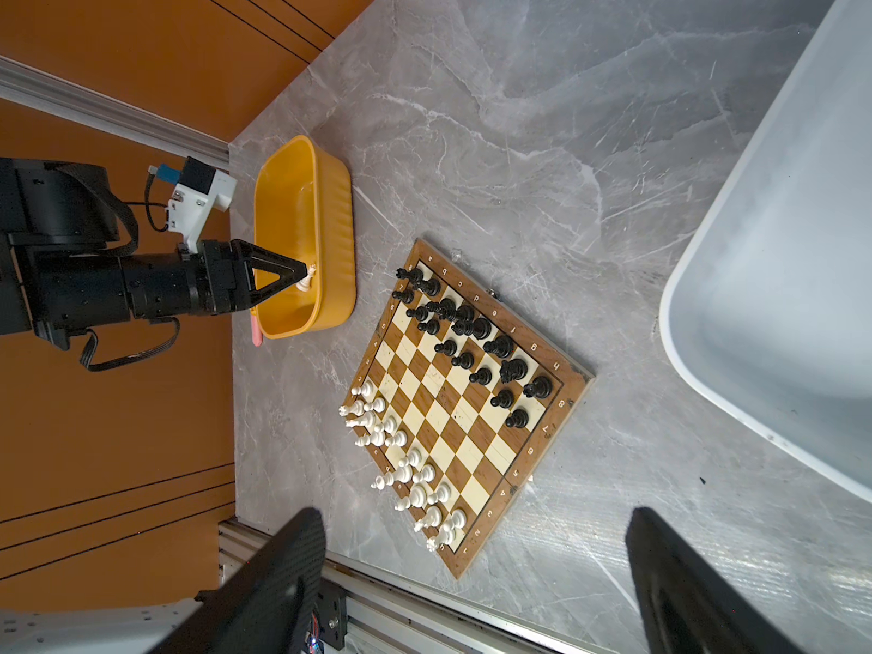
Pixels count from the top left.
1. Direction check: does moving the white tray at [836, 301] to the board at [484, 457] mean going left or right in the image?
Left
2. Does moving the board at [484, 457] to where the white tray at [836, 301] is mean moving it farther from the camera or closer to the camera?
Closer
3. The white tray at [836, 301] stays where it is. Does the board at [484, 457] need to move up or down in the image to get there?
Up
